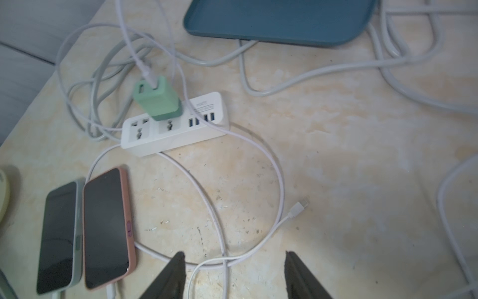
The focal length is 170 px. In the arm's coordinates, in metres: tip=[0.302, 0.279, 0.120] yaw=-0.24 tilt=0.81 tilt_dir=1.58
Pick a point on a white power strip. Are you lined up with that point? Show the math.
White power strip: pixel (148, 136)
Going straight down, the gripper lands at: (260, 232)
Offset right in the image ~ -0.149 m
Offset up in the image ~ 0.115 m
Image right, in the arm's axes = (cos(yaw), sin(yaw)) = (cos(-0.24), sin(-0.24)) = (0.971, -0.238)
Image up, in the arm's axes = (-sin(yaw), cos(yaw)) = (0.238, 0.971)
Move = offset right * image right + offset up * image up = -0.149 * (0.971, -0.238) + 0.115 * (0.238, 0.971) = (-0.117, 0.147) m
New position = tip + move = (0.302, 0.279) + (-0.117, 0.147) = (0.185, 0.426) m
Length of the move = sqrt((-0.117)**2 + 0.147**2) = 0.188 m
Lined up (within 0.02 m)? 0.188 >= 0.02, so no
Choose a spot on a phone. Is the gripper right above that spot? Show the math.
Phone: pixel (108, 241)
Going straight down, the gripper lands at: (260, 232)
Offset right in the image ~ -0.212 m
Offset up in the image ~ -0.016 m
Image right, in the arm's axes = (cos(yaw), sin(yaw)) = (cos(-0.24), sin(-0.24)) = (0.971, -0.238)
Image up, in the arm's axes = (-sin(yaw), cos(yaw)) = (0.238, 0.971)
Move = offset right * image right + offset up * image up = -0.212 * (0.971, -0.238) + (-0.016) * (0.238, 0.971) = (-0.210, 0.035) m
New position = tip + move = (0.302, 0.279) + (-0.210, 0.035) = (0.092, 0.314) m
Length of the move = sqrt((-0.210)**2 + 0.035**2) = 0.213 m
Lined up (within 0.02 m)? 0.213 >= 0.02, so no
